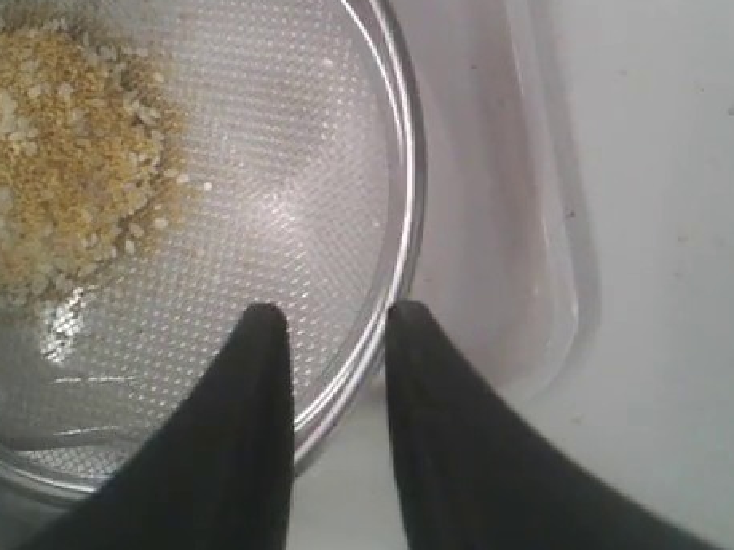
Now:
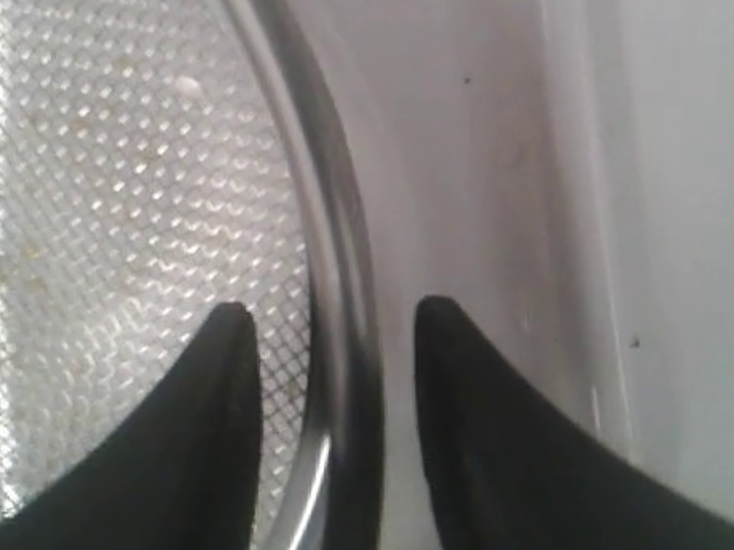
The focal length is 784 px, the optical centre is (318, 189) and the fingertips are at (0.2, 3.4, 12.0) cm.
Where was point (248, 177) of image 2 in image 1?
[359, 112]
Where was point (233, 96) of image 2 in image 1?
[354, 70]
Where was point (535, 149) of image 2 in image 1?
[509, 99]
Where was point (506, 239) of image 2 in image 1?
[495, 147]
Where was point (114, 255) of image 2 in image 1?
[276, 160]
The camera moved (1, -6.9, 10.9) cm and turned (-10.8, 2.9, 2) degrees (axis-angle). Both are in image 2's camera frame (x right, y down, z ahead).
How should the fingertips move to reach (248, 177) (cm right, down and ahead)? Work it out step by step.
In image 1: (359, 112)
Lens distortion: small
With the camera's turn undone = (359, 112) rotated by (10.8, -2.9, -2) degrees = (315, -42)
Shift in y = -42 − 177 = -219 px
Pixels from centre = -42 − 189 = -231 px
Depth = (focal length × move down − pixels from centre × move ahead) / shift = (784 × (-6.9) − (-231) × 10.9) / (-219) = (-5409.6 − (-2517.9)) / (-219) = -2891.7 / (-219) = 13.2 cm
Right of the camera = (x − centre x) × depth / focal length = (248 − 318) × 13.2 / 784 = -1.2 cm
Down from the camera = (y − centre y) × depth / focal length = (177 − 189) × 13.2 / 784 = -0.2 cm
From the fingertips = (right, down, depth) − fingertips = (-1.2, -0.2, 13.2) − (0.2, 3.4, 12.0) = (-1.4, -3.6, 1.2) cm
Between the fingers? no
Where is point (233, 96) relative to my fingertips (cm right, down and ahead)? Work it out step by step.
In image 1: (354, 70)
Lens distortion: small
With the camera's turn undone = (354, 70) rotated by (10.8, -2.9, -2) degrees = (308, -88)
Shift in y = -88 − 96 = -184 px
Pixels from centre = -88 − 189 = -277 px
Depth = (focal length × move down − pixels from centre × move ahead) / shift = (784 × (-6.9) − (-277) × 10.9) / (-184) = (-5409.6 − (-3019.3)) / (-184) = -2390.3 / (-184) = 13.0 cm
Right of the camera = (x − centre x) × depth / focal length = (233 − 318) × 13.0 / 784 = -1.4 cm
Down from the camera = (y − centre y) × depth / focal length = (96 − 189) × 13.0 / 784 = -1.5 cm
From the fingertips = (right, down, depth) − fingertips = (-1.4, -1.5, 13.0) − (0.2, 3.4, 12.0) = (-1.6, -4.9, 1.0) cm
Between the fingers? no
